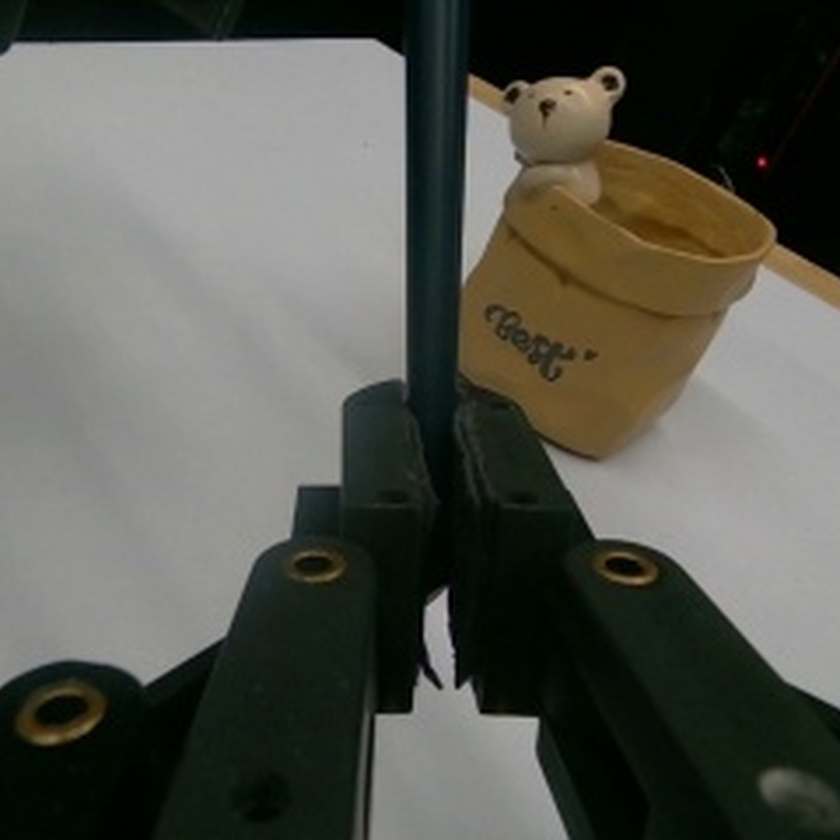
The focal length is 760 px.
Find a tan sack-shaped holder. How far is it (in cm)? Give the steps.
Location: (603, 288)
Edges: (498, 223), (699, 357)
Apparent span = √((699 - 498)² + (357 - 223)²) = 242 px
True span ≈ 7.3 cm
Depth = focal length × true span / apparent span = 760 × 7.3 / 242 = 22.9 cm
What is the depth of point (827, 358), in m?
0.338
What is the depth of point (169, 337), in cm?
25.6
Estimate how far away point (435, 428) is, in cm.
8.4
